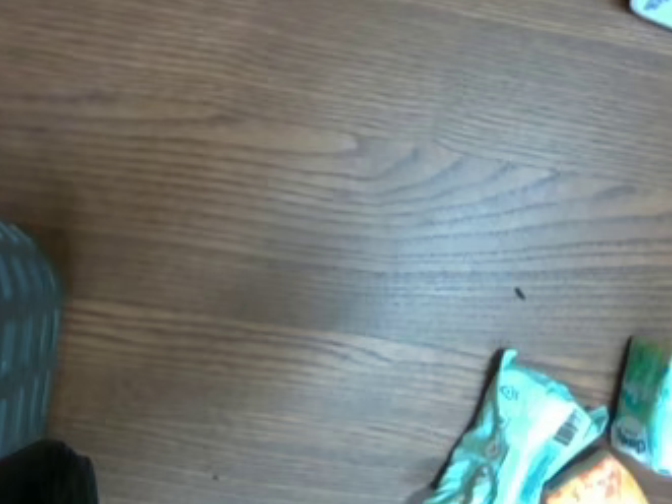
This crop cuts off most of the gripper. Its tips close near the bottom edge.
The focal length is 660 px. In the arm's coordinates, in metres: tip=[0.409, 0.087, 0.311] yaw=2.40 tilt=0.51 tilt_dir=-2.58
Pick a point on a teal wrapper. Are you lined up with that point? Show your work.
Teal wrapper: at (534, 427)
Going straight down, the gripper lands at: (323, 317)
Error right in the picture: about 0.126 m
Error up in the picture: about -0.064 m
Picture right, in the arm's axes = (cos(yaw), sin(yaw)) = (cos(2.40), sin(2.40)) = (-0.737, 0.675)
Picture up, in the arm's axes = (-sin(yaw), cos(yaw)) = (-0.675, -0.737)
Move = error right * picture right + error up * picture up = 0.126 * (-0.737, 0.675) + (-0.064) * (-0.675, -0.737) = (-0.050, 0.132) m
New position = tip + move = (0.409, 0.087) + (-0.050, 0.132) = (0.359, 0.219) m
Length of the move = sqrt((-0.050)^2 + 0.132^2) = 0.141 m
Lined up (within 0.02 m)? 0.141 >= 0.02, so no
